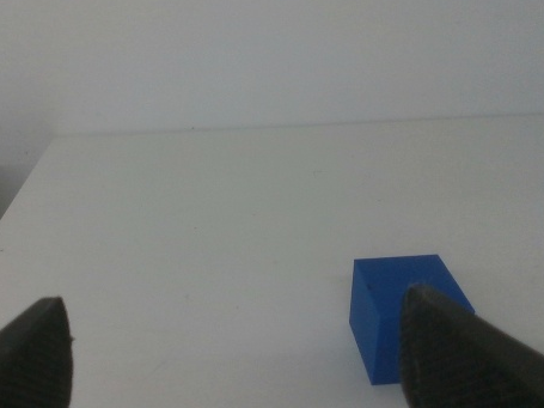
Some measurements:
> Is the blue cube left or right of the gripper, and by how much? Round it.
3 inches right
> How far forward must the end effector still travel before its fingertips come level with the blue cube? Round it.
7 inches
